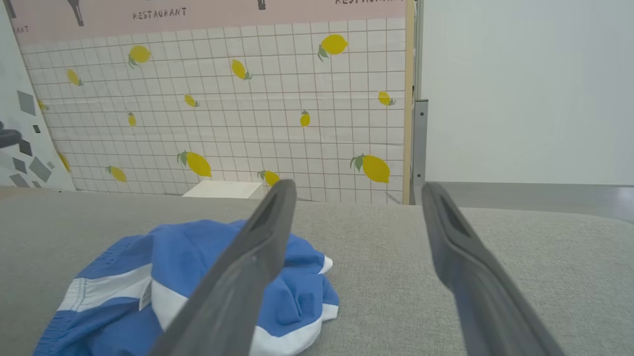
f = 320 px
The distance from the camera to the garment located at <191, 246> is 27.9 centimeters.
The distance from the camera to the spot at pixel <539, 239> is 34.9 centimeters.
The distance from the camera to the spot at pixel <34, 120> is 121.7 centimeters.
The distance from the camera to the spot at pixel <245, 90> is 95.9 centimeters.
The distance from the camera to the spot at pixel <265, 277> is 8.6 centimeters.
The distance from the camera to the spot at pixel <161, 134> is 110.3 centimeters.
